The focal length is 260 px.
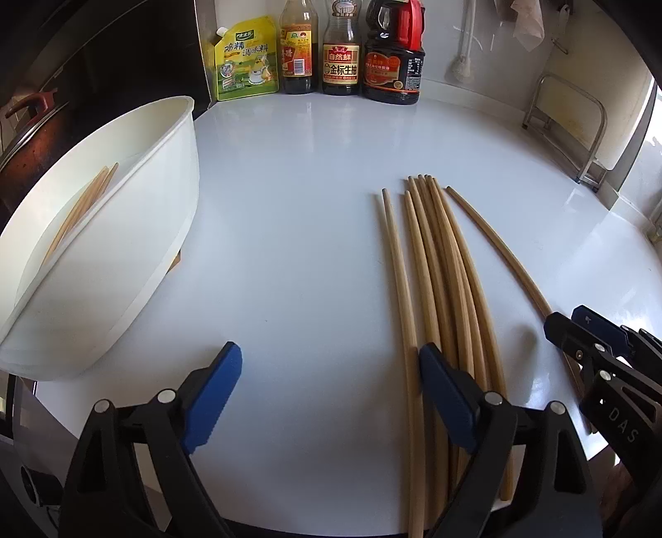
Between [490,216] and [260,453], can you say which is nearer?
[260,453]

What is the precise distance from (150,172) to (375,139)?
23.0 centimetres

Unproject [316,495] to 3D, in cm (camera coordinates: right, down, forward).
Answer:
(-0.6, 9.7, 8.1)

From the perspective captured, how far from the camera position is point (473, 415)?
6.3 cm

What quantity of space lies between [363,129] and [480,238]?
18.9 cm

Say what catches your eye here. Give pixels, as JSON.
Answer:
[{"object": "green pouch", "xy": [244, 58]}, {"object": "white tub", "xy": [112, 232]}]

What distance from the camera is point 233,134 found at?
0.262 m

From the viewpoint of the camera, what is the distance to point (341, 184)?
0.196 metres

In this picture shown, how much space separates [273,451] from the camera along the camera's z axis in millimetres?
93

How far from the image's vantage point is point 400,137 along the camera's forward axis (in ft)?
0.834

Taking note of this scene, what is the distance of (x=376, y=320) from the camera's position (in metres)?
0.131

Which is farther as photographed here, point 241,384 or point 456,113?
point 456,113

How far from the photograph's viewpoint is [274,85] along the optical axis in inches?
14.31

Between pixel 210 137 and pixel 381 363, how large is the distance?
32.2 cm

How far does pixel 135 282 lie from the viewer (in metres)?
0.105

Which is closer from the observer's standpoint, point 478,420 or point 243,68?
point 478,420

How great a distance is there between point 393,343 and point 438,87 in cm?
50.7

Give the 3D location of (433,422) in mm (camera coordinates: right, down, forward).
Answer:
(49, 68, 99)
